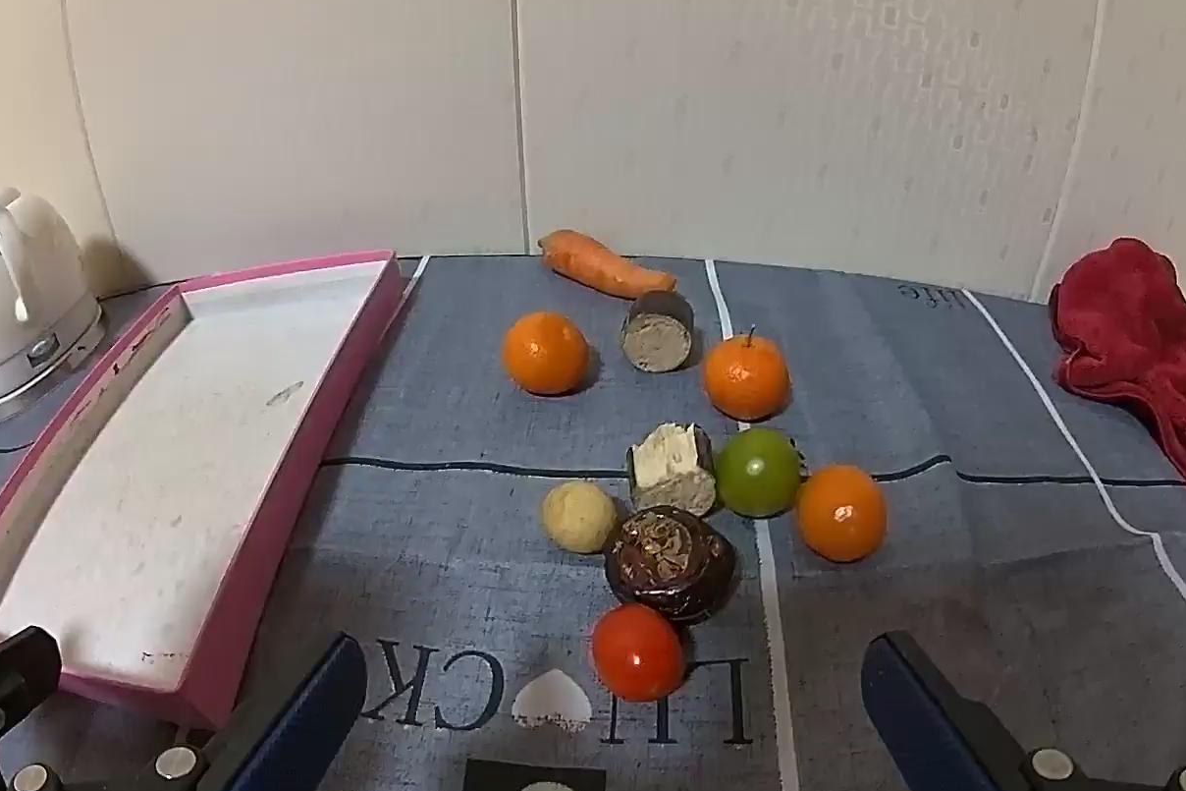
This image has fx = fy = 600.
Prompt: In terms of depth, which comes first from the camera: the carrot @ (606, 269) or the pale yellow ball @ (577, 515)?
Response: the pale yellow ball

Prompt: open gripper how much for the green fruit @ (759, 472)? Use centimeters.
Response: Roughly 3.3 cm.

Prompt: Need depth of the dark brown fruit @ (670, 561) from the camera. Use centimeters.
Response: I'd say 19.2 cm.

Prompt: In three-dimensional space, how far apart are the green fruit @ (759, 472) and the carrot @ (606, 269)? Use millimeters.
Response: roughly 190 mm

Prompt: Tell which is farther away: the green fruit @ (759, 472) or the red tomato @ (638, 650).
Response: The green fruit is more distant.

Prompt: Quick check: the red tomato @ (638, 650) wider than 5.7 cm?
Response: no

